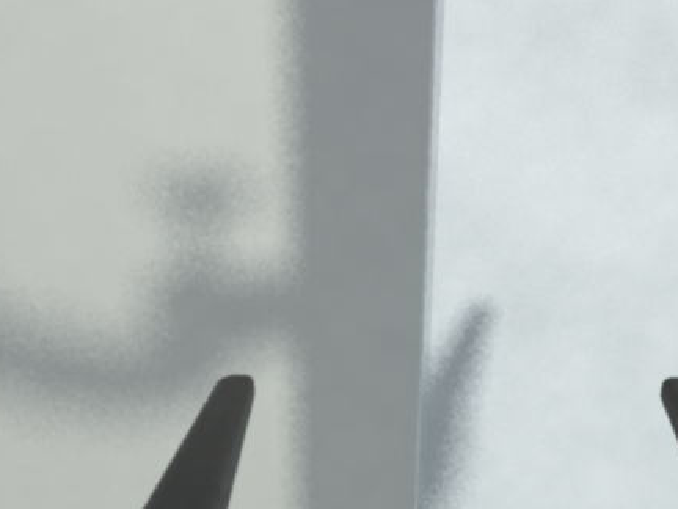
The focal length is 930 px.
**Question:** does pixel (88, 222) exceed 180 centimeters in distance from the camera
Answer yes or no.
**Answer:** no

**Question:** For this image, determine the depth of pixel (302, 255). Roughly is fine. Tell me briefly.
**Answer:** I'd estimate 99 centimeters.

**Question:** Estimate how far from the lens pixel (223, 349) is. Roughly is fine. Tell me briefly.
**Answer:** Somewhere near 105 centimeters.

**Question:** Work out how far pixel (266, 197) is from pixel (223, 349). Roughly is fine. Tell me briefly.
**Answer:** I get 19 centimeters.

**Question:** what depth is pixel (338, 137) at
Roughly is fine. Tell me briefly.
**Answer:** It's roughly 94 centimeters from the lens.

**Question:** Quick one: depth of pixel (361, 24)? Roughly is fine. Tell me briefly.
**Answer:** Approximately 89 centimeters.

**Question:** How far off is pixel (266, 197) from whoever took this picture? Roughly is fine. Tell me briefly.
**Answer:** It's roughly 97 centimeters from the lens.

